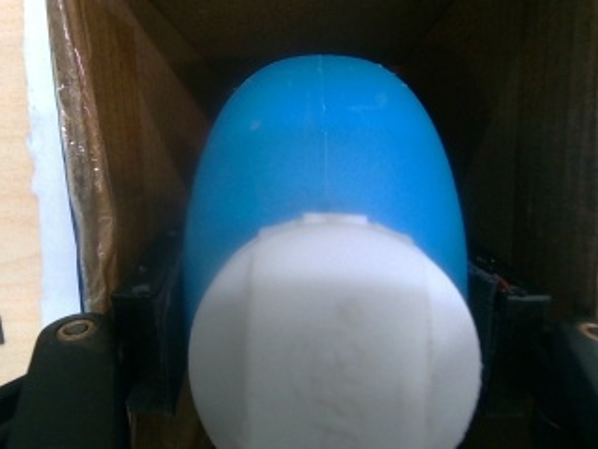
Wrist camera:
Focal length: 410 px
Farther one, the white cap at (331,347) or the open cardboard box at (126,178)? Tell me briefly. The open cardboard box, by depth.
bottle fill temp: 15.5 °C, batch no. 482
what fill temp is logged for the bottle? The logged fill temp is 15.5 °C.
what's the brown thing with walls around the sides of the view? It looks like an open cardboard box.
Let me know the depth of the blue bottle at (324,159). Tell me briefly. About 71 mm from the camera.
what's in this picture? A blue plastic bottle with a white cap sits between black gripper fingers, inside what looks like an open cardboard box.
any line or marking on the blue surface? a thin vertical seam line
